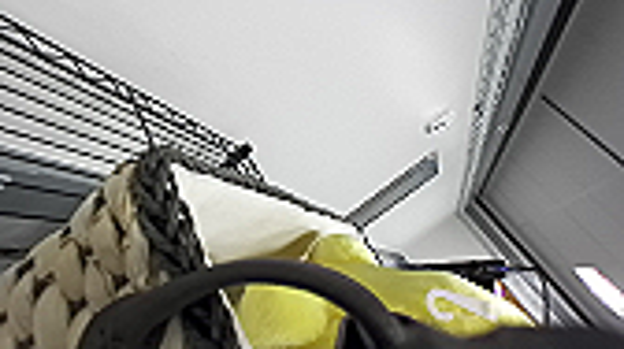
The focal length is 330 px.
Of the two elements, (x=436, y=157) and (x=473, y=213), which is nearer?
(x=436, y=157)

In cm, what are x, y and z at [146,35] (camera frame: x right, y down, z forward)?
(-26.0, -24.1, 53.6)

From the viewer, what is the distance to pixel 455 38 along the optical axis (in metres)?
0.974

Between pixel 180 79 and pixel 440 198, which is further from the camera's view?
pixel 440 198

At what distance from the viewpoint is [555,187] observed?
7.444 ft

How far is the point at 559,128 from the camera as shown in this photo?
183.1cm

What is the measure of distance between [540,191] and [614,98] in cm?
126.9

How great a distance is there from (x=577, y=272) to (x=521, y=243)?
2.417 ft

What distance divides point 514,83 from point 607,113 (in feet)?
1.707

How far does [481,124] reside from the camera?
1.635m

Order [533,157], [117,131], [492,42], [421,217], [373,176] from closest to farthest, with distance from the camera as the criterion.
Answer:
1. [117,131]
2. [492,42]
3. [373,176]
4. [533,157]
5. [421,217]

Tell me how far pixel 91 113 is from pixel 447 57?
977mm

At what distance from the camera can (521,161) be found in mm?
2454

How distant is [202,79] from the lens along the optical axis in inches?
25.96

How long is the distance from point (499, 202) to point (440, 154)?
2.127 meters

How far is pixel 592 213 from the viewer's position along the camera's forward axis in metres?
2.075

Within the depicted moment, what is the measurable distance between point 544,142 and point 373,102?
1609 millimetres

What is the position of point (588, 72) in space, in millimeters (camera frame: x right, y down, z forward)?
(1208, -479, 1420)

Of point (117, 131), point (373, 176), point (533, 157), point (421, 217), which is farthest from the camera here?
point (421, 217)

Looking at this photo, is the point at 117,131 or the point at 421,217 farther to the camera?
the point at 421,217

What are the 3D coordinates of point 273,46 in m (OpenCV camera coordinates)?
(-0.070, -0.279, 0.674)

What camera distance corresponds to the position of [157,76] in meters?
0.606

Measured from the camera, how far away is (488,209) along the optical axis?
12.517ft
